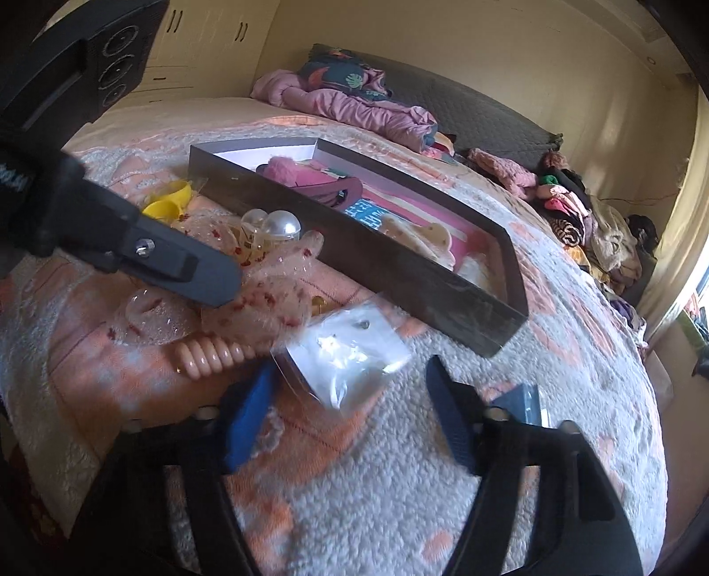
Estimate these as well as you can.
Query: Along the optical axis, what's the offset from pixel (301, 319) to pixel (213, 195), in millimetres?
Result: Roughly 96 millimeters
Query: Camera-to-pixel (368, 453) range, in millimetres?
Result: Roughly 99 millimeters
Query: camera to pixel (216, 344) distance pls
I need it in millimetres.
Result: Roughly 97 millimeters
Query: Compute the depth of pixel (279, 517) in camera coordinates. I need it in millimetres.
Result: Roughly 69 millimeters
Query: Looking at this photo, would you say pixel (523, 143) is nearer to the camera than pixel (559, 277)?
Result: Nope
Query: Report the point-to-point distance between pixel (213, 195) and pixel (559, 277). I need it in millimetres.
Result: Roughly 562 millimeters
